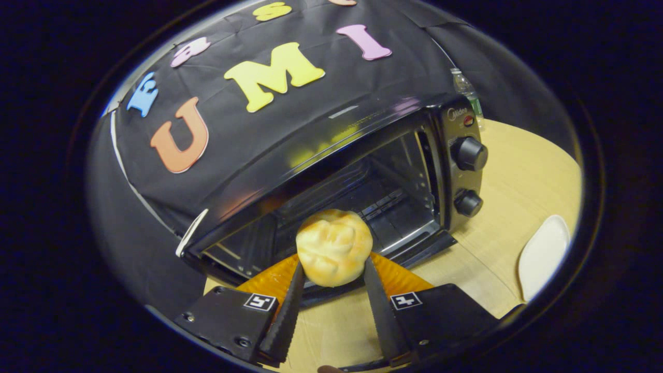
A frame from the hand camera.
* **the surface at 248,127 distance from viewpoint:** 529 mm
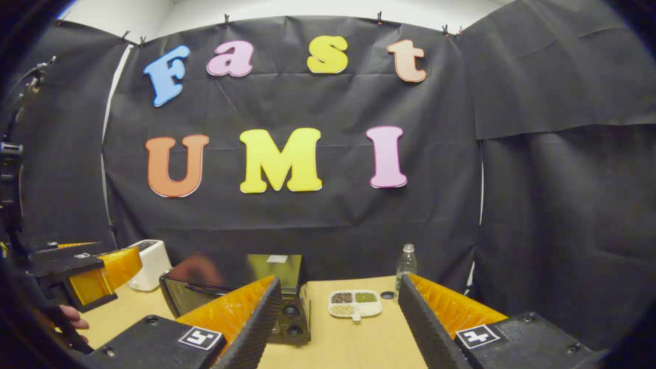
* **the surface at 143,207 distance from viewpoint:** 798 mm
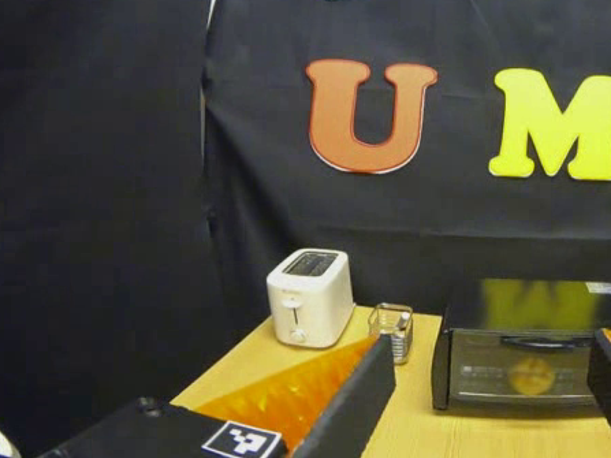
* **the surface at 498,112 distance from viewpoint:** 902 mm
